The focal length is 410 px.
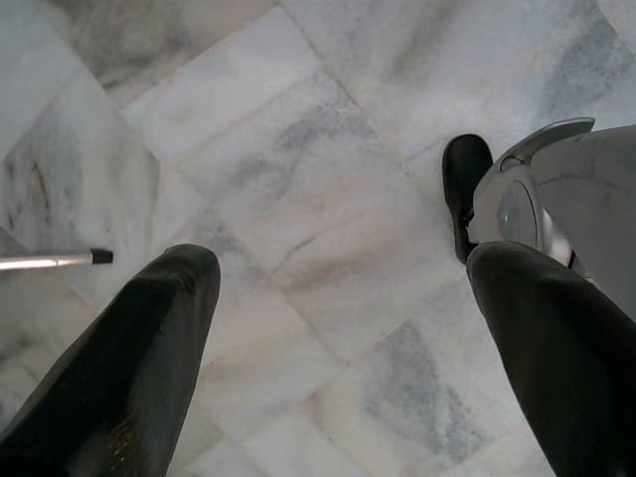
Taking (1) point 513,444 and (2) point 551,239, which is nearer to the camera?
(2) point 551,239

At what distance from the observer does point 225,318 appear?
68.5 cm

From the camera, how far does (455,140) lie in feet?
1.88

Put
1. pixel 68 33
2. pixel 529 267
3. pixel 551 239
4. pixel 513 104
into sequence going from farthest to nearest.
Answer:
1. pixel 68 33
2. pixel 513 104
3. pixel 551 239
4. pixel 529 267

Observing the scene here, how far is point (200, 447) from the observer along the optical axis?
0.74 metres

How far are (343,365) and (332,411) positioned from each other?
8.9 cm

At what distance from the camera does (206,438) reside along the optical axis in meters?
0.74

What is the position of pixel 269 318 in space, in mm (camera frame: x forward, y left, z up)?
(673, 86, -130)

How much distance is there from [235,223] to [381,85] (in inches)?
11.99

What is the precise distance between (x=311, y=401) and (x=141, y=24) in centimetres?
66.1

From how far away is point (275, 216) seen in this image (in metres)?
0.64

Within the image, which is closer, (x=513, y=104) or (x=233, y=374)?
(x=513, y=104)

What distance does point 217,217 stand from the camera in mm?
653

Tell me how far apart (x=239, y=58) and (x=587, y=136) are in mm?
513

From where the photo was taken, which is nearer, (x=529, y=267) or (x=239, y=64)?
(x=529, y=267)

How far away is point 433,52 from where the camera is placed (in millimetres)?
563

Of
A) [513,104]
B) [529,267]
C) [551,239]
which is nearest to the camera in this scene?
[529,267]

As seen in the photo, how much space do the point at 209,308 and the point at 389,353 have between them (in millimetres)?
598

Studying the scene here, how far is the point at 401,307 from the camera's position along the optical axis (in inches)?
25.06

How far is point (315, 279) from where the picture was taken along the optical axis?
0.65 m

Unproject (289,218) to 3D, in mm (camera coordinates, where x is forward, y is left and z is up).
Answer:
(636, 50, 34)

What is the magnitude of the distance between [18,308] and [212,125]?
528mm

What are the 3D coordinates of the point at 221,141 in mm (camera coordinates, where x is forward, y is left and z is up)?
(628, 156, 152)
